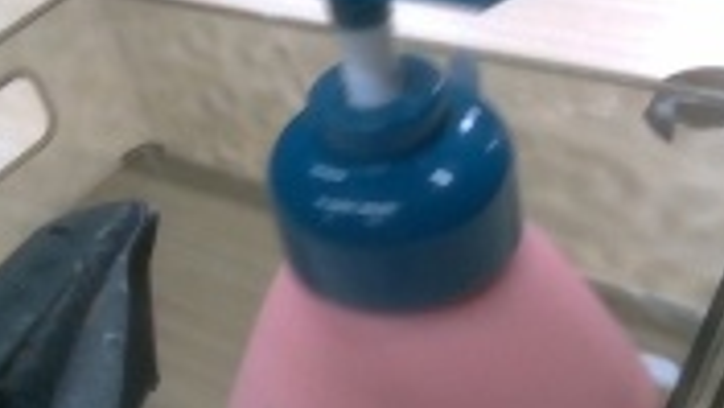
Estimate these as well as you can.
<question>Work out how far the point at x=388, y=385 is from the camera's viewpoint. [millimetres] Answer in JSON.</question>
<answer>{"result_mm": 133}</answer>
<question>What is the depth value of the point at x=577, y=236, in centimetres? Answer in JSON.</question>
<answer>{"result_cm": 27.8}</answer>
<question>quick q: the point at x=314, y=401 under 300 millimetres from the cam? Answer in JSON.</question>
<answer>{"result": true}</answer>
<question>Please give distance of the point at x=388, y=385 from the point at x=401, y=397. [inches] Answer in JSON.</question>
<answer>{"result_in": 0.1}</answer>
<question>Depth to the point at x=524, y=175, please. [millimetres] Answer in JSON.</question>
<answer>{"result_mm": 277}</answer>
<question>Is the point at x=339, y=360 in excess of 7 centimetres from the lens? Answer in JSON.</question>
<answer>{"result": true}</answer>
